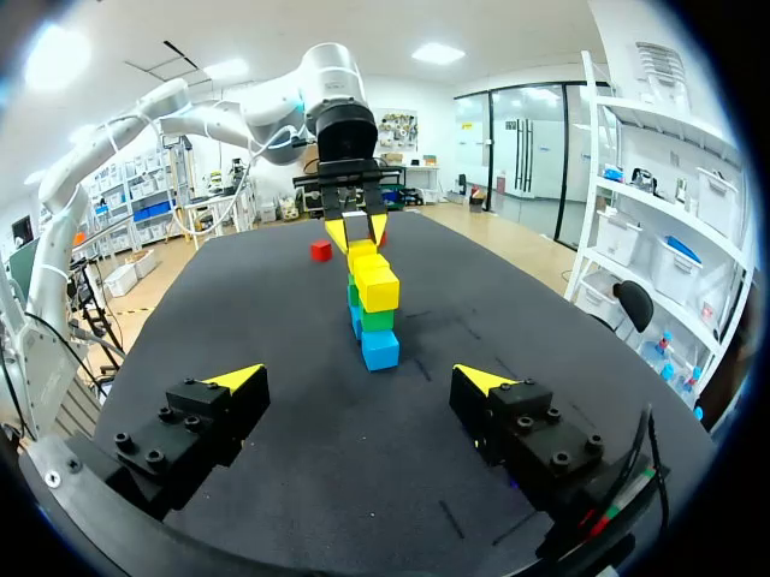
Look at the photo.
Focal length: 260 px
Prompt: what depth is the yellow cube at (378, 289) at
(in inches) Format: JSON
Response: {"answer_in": 8.7}

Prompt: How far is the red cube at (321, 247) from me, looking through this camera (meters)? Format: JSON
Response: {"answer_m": 0.472}

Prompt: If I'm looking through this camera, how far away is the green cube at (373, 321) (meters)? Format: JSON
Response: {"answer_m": 0.243}

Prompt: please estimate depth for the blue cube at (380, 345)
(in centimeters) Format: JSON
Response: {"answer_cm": 23.3}

